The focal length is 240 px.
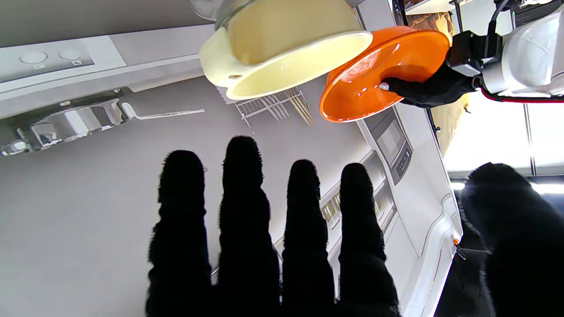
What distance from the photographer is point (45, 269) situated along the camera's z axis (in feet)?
1.01

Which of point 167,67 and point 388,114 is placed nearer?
point 167,67

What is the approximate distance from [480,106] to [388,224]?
291.1cm

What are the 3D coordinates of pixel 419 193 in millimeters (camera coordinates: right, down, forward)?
(569, 159, 1041)

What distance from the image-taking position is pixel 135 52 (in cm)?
42.9

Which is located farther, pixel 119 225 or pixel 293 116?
pixel 293 116

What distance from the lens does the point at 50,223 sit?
31.9cm

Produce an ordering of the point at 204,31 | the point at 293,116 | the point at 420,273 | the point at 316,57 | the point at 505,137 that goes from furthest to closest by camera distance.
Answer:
the point at 505,137 > the point at 420,273 > the point at 293,116 > the point at 204,31 > the point at 316,57

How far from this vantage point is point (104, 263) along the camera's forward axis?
342mm

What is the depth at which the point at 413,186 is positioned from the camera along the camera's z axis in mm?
1016

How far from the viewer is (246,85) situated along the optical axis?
7.94 inches

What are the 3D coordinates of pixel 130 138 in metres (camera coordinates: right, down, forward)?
(-0.259, -0.030, 0.393)

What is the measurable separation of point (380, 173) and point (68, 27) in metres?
0.87

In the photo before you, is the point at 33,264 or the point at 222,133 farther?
the point at 222,133

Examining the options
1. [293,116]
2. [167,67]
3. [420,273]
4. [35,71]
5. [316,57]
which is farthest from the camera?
[420,273]

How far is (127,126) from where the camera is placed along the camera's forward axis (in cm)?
39.5

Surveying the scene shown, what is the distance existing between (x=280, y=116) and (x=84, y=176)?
0.39m

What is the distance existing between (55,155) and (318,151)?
0.53 m

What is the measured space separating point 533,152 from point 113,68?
12.410 feet

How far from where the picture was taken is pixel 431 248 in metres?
1.02

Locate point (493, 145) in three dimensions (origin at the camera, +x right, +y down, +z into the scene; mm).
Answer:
(2503, -125, 2905)

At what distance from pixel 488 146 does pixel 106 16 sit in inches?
148.78

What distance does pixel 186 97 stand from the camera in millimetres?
460
